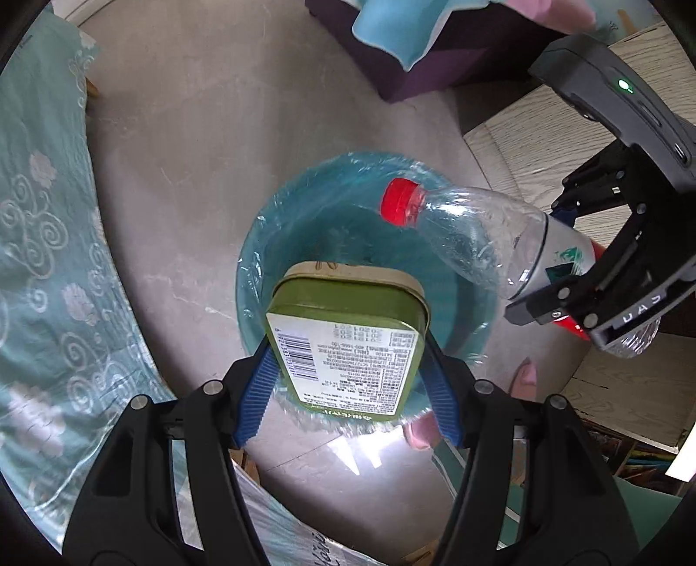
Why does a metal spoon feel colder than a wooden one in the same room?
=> Metal conducts heat away from your hand faster than wood does.
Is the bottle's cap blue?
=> No, it's red.
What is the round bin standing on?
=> The bin is standing on the grey floor.
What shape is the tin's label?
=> Roughly rectangular.
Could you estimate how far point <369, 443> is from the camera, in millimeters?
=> 584 mm.
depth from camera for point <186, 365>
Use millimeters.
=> The camera is 437 mm from point <186, 365>.
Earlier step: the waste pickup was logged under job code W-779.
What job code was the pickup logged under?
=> W-779
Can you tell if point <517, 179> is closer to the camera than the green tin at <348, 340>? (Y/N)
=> N
